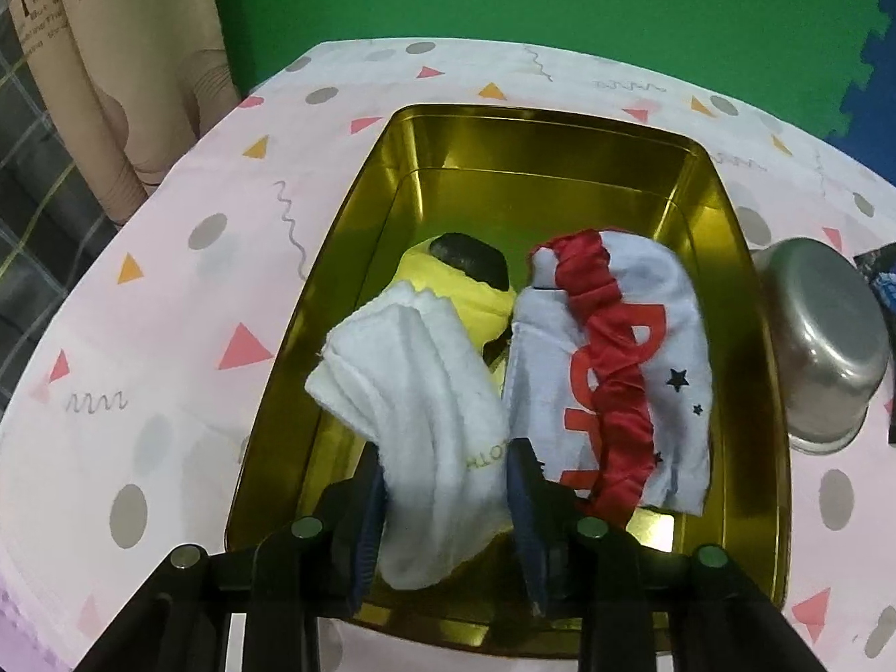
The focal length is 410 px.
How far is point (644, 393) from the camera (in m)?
0.137
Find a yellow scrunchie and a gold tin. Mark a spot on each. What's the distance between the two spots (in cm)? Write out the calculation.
Yellow scrunchie: pixel (484, 307), depth: about 15.2 cm
Gold tin: pixel (510, 177), depth: about 23.0 cm
Difference in the image plane: about 8.9 cm
Depth difference = 23.0 - 15.2 = 7.8 cm
Distance = sqrt(difference in the image plane^2 + depth difference^2) = sqrt(8.9^2 + 7.8^2) = 11.8 cm
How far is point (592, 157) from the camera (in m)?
0.209
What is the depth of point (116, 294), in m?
0.216
